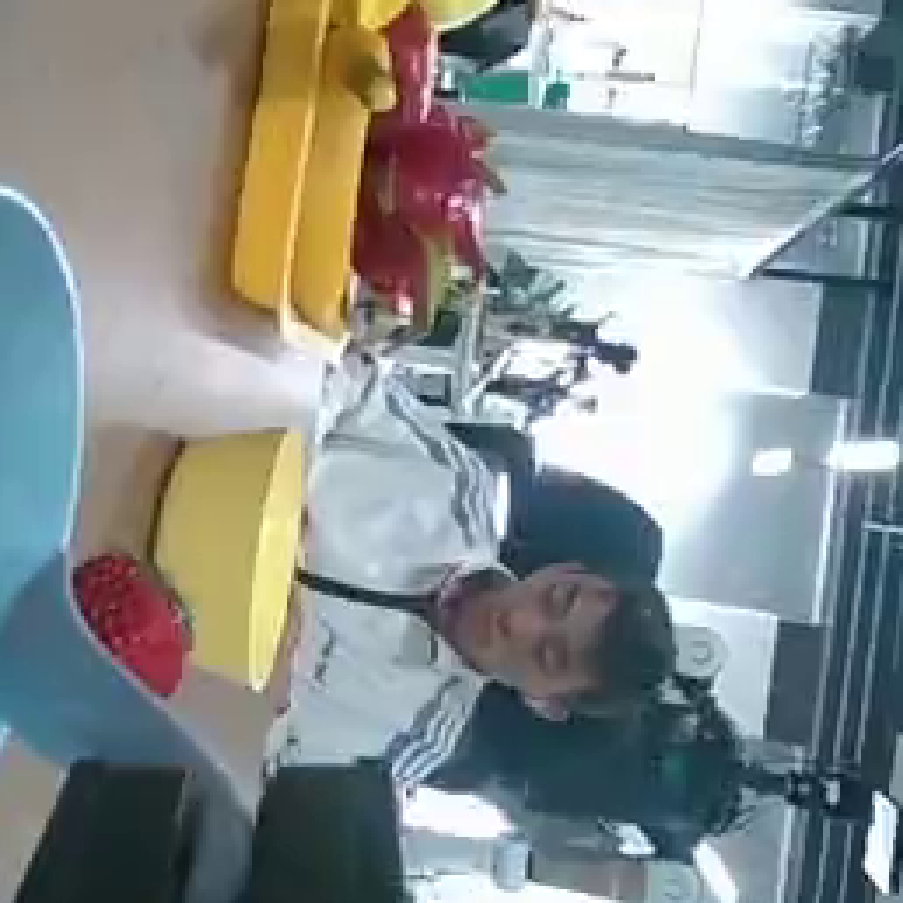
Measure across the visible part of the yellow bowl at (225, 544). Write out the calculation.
Actual size ≈ 9.9 cm
Opposite edges: (207, 667), (243, 435)
Apparent size = √((243 - 207)² + (667 - 435)²) = 235 px
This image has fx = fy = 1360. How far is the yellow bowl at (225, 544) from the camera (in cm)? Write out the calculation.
Depth = focal length · actual size / apparent size = 1360 · 9.9 / 235 = 57.3 cm
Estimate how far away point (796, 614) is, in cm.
645.4
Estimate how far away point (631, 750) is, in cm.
233.6
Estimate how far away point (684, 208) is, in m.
6.074
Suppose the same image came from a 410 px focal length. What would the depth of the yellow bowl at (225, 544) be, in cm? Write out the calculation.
Depth = focal length · actual size / apparent size = 410 · 9.9 / 235 = 17.3 cm
